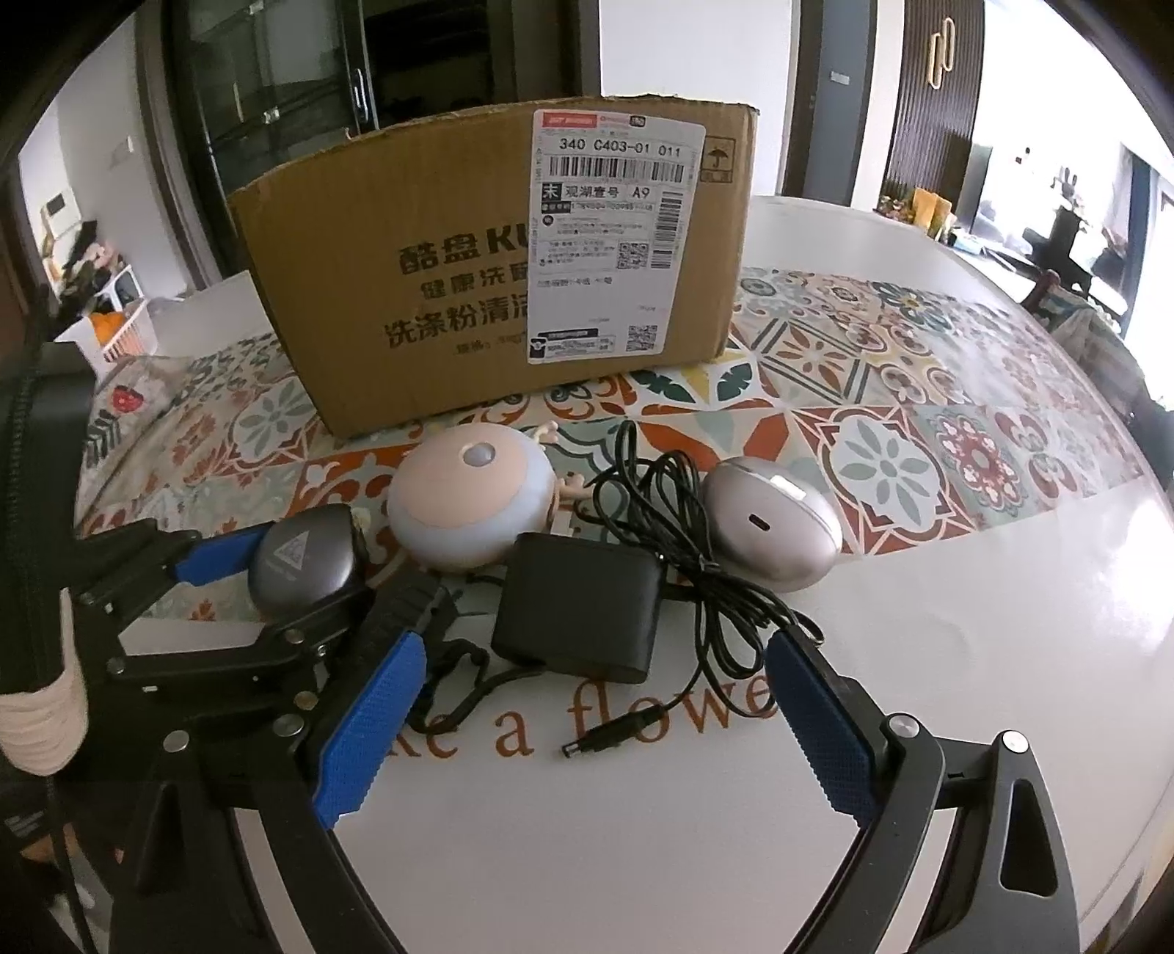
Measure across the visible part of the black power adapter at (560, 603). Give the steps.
Real size ~ 5.2 cm
Edge pixels: (502, 593), (657, 620)
Size in pixels = sqrt((657 - 502)**2 + (620 - 593)**2) = 157 px
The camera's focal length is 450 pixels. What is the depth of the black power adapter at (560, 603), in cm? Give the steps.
Distance from the camera = focal length * real size / size in pixels = 450 * 5.2 / 157 = 14.9 cm
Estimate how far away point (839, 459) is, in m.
0.215
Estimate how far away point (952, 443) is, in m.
0.224
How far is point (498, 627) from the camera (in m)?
0.143
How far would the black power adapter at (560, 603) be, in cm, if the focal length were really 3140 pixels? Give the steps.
Distance from the camera = focal length * real size / size in pixels = 3140 * 5.2 / 157 = 104.0 cm
